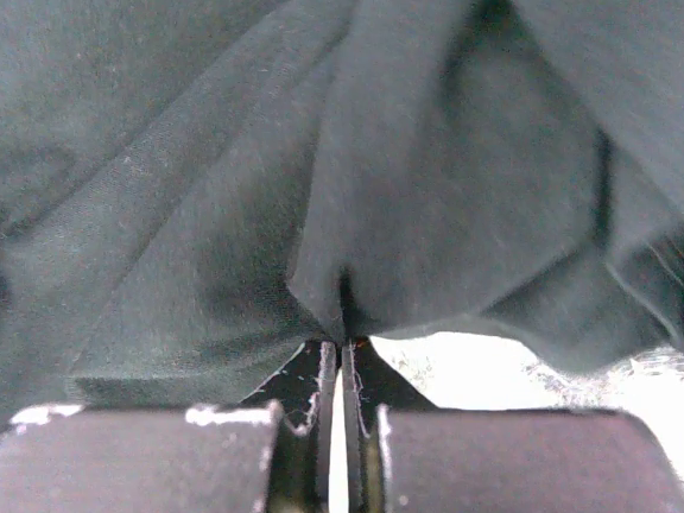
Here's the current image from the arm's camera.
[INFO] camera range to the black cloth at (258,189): 16 cm
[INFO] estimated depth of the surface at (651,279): 15 cm
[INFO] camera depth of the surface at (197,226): 16 cm
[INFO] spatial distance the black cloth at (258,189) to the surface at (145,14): 6 cm
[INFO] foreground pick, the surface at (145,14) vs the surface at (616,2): the surface at (616,2)
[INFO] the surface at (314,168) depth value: 15 cm
